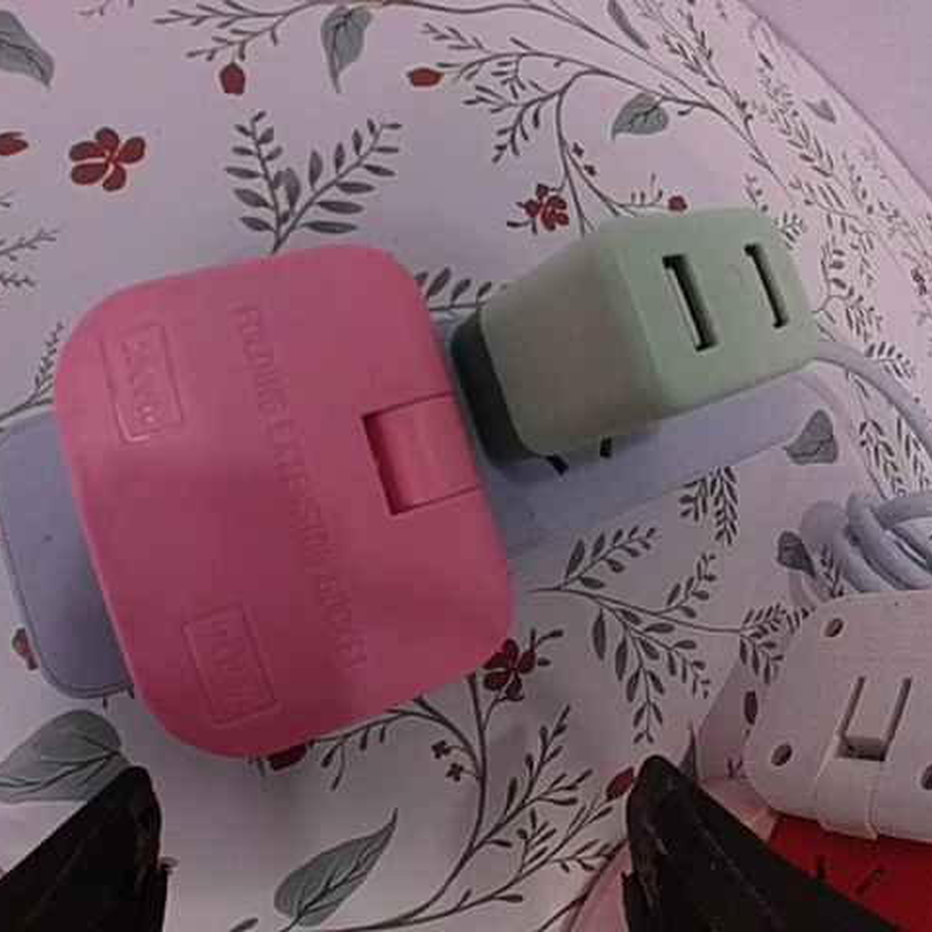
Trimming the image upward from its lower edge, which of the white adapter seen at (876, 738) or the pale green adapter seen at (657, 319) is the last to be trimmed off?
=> the pale green adapter
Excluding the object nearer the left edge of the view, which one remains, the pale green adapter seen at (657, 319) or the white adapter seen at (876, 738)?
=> the white adapter
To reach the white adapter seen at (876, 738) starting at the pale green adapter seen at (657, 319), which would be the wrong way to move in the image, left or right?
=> left
